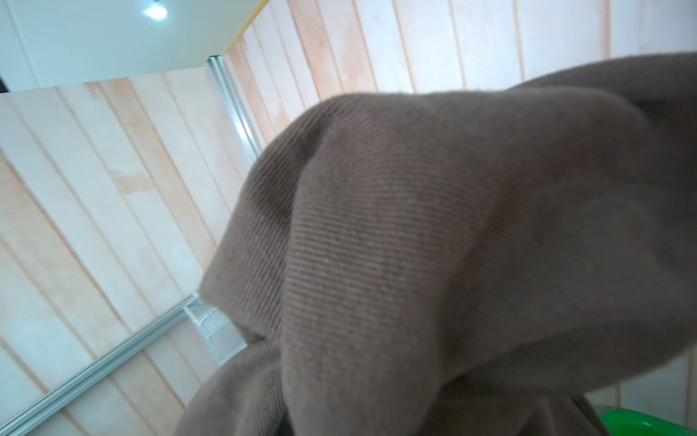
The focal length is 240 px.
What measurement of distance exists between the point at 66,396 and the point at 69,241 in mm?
283

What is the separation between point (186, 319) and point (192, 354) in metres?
0.090

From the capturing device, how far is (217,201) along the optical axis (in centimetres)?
67.2

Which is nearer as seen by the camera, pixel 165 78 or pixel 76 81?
pixel 76 81

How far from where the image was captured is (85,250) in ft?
1.629

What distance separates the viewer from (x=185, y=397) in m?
0.620

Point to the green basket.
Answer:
[649,424]

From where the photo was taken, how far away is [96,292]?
1.669 ft

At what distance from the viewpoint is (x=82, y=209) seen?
0.494 metres

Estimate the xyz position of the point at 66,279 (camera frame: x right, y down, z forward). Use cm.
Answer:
(-52.2, 12.1, 47.9)

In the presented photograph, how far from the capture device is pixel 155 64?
54.6cm

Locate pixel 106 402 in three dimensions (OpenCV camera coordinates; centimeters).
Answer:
(-48.0, 37.8, 51.9)

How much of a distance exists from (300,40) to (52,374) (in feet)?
2.567

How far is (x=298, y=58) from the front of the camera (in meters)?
0.518

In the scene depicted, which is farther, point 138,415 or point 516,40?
point 138,415

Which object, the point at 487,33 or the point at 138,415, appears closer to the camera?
the point at 487,33

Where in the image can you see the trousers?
(415, 245)

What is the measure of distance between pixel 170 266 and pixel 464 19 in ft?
2.409

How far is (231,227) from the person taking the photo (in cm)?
6.6
